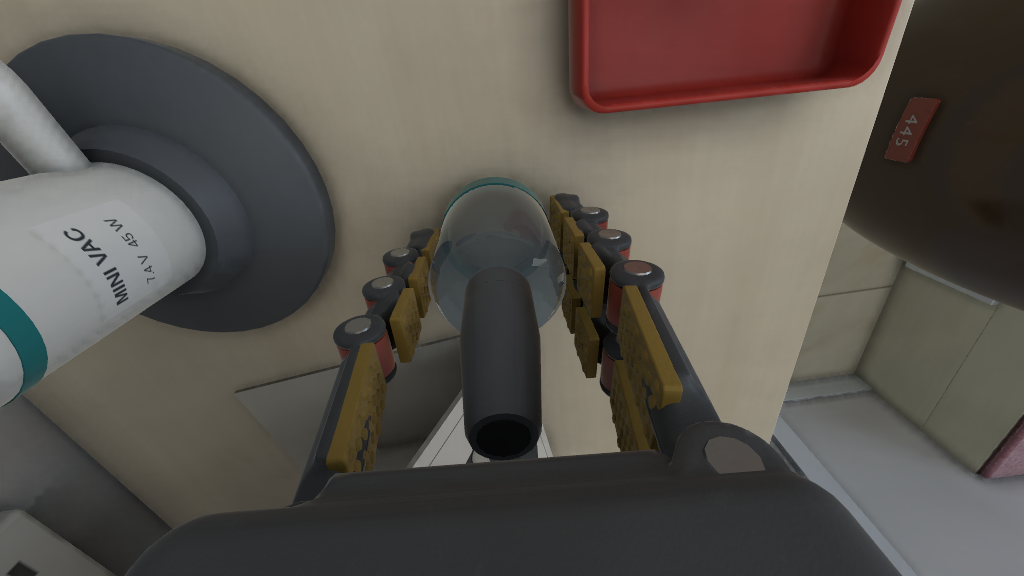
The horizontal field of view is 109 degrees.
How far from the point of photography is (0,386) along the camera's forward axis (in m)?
0.097

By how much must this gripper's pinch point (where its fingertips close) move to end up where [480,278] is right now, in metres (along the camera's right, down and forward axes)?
(-0.004, 0.010, -0.041)

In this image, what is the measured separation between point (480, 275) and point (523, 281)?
1.5 centimetres

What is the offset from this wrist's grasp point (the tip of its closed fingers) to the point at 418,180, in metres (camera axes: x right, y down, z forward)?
(-0.040, -0.041, 0.020)

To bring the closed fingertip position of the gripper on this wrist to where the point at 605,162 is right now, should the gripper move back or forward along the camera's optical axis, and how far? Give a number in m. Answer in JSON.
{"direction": "forward", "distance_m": 0.020}

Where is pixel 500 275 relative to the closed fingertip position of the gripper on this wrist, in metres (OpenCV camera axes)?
(0.003, 0.009, -0.042)

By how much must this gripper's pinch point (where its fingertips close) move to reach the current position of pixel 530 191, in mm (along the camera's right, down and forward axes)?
(17, -35, 16)

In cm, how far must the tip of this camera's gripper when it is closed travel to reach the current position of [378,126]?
8.5

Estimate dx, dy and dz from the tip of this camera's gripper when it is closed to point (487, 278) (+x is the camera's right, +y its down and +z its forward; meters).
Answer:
(-0.001, 0.010, -0.043)

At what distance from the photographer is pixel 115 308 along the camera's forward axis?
12.5 centimetres

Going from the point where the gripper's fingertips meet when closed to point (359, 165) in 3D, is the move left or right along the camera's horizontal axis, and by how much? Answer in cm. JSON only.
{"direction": "left", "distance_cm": 6.8}

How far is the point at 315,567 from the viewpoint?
41mm

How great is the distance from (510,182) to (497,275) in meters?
0.071

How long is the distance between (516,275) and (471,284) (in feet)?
0.053

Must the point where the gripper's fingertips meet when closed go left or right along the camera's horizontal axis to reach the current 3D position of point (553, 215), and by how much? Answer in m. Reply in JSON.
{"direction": "right", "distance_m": 0.027}

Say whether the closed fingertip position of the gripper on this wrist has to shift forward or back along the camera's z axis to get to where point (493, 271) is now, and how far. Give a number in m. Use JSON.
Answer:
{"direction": "back", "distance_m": 0.040}

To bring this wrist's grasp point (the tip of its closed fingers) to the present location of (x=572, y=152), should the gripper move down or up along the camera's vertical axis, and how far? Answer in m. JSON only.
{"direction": "up", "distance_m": 0.055}

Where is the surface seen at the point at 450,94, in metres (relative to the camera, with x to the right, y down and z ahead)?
(-0.028, -0.089, 0.170)

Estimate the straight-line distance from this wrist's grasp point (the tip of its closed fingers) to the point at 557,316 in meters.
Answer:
0.082

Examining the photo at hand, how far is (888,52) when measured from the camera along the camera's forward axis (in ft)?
0.560
